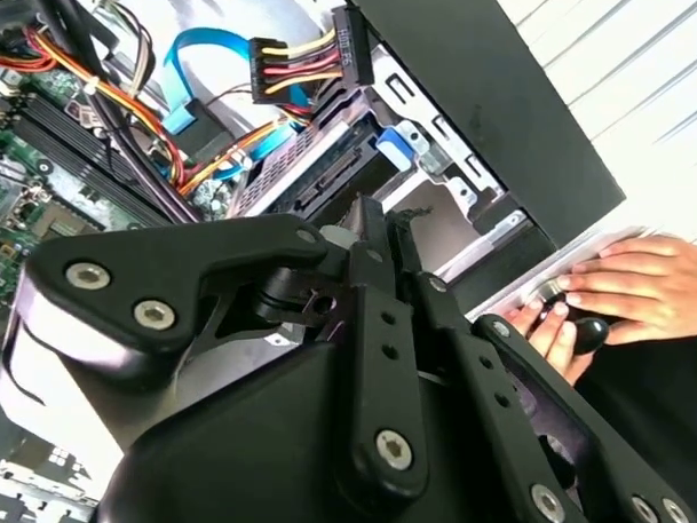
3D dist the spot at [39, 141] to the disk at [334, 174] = 0.24m.
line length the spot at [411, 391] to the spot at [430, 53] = 0.12m.
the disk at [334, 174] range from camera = 0.20m.
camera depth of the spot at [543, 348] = 0.42m.
